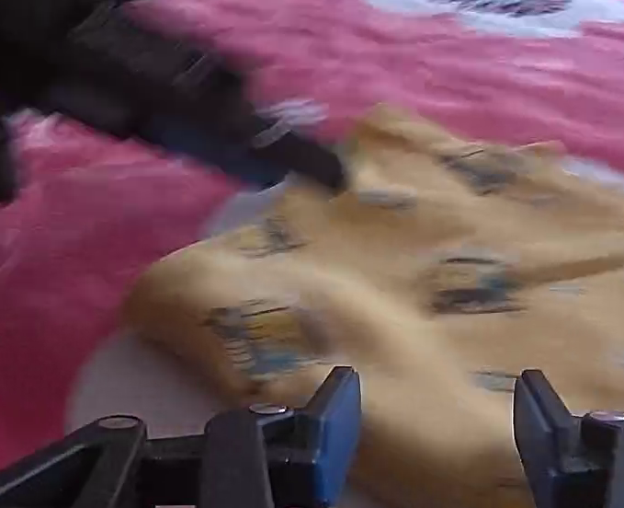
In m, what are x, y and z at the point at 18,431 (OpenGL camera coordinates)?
(-0.091, -0.053, -0.191)

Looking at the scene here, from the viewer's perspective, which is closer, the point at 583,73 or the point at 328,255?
the point at 328,255

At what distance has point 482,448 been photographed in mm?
172

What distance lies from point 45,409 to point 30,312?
0.161ft

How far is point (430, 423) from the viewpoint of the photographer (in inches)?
7.16

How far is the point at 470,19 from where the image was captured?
49.0cm

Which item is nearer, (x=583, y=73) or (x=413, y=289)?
(x=413, y=289)

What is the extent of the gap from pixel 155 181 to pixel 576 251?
0.18m

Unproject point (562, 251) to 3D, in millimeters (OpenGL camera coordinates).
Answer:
(93, 0, -242)

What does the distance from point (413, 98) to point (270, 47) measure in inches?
4.65

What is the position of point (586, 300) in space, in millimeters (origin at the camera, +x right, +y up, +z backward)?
(94, -17, -222)

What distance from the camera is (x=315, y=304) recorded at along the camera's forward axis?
8.71 inches

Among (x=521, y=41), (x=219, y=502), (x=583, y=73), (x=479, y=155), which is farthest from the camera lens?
(x=521, y=41)

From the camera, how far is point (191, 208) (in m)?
0.29

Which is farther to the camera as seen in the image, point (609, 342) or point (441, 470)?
point (609, 342)

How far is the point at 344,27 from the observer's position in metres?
0.46

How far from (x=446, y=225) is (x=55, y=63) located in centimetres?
15.7

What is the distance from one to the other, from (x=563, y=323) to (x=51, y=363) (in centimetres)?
17.0

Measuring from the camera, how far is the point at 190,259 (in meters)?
0.23

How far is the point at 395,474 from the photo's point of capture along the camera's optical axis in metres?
0.17

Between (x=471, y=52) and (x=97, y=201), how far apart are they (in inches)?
10.17

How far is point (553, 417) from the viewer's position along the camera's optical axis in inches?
3.99

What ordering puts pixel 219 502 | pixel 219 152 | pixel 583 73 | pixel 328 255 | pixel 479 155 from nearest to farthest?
pixel 219 502 → pixel 219 152 → pixel 328 255 → pixel 479 155 → pixel 583 73
